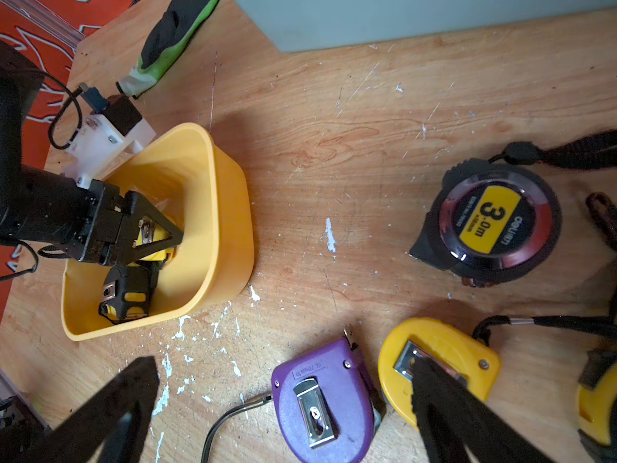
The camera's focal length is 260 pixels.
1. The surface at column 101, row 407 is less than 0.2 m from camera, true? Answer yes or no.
yes
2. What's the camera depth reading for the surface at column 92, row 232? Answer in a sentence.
Measured from the camera, the surface at column 92, row 232 is 0.214 m away.
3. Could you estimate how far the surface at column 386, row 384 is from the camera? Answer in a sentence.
From the viewpoint of this photo, the surface at column 386, row 384 is 0.163 m away.
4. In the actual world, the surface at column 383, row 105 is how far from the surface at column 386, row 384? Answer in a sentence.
The segment joining the surface at column 383, row 105 and the surface at column 386, row 384 has a length of 0.195 m.
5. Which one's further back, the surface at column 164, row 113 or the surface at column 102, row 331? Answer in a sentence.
In this photo, of the surface at column 164, row 113 and the surface at column 102, row 331, the more distant one is the surface at column 164, row 113.
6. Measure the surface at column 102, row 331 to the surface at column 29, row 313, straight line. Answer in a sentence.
The segment joining the surface at column 102, row 331 and the surface at column 29, row 313 has a length of 0.412 m.
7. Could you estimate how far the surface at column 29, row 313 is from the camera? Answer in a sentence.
Measured from the camera, the surface at column 29, row 313 is 0.452 m away.
